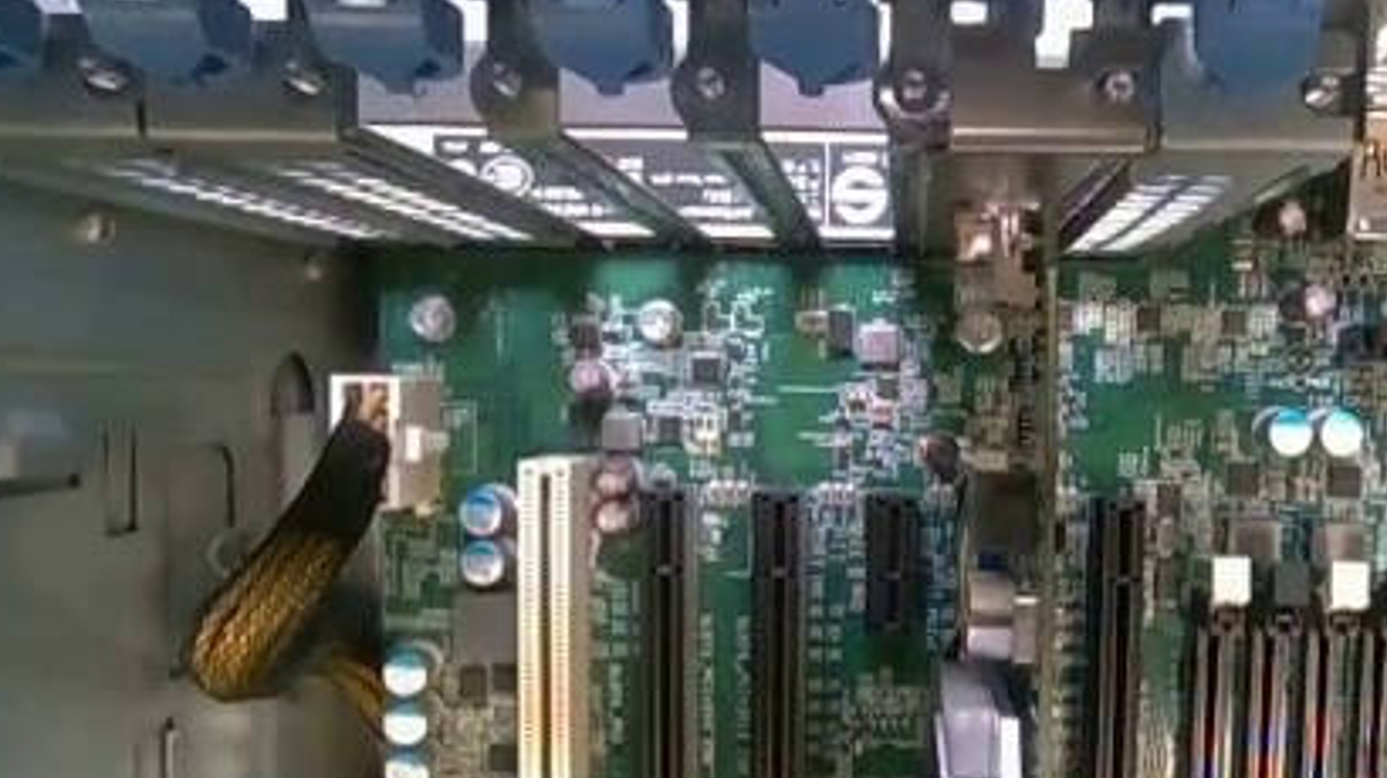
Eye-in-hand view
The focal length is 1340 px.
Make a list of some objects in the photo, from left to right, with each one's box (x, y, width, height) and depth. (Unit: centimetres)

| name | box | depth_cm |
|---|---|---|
| blue silver capacitor | [382, 643, 58, 57] | 24.1 |
| blue silver capacitor | [457, 484, 57, 57] | 23.9 |
| blue silver capacitor | [457, 541, 57, 51] | 24.0 |
| black RAM slot | [863, 490, 61, 143] | 24.0 |

